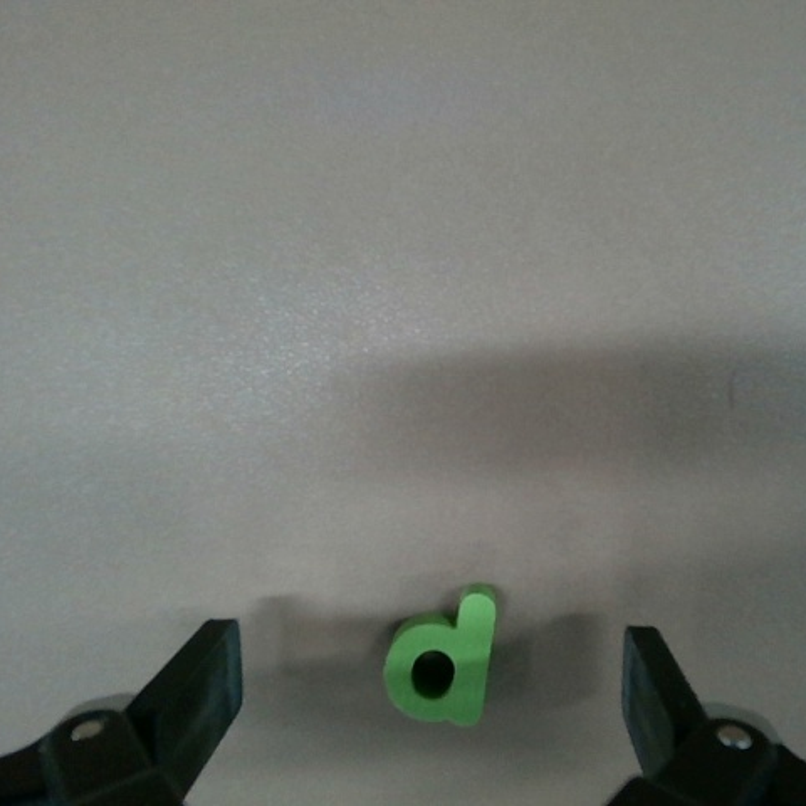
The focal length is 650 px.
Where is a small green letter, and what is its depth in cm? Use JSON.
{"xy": [437, 659], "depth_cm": 16.0}
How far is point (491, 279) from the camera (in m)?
0.154
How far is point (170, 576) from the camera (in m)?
0.161
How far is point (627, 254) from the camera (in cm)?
15.2
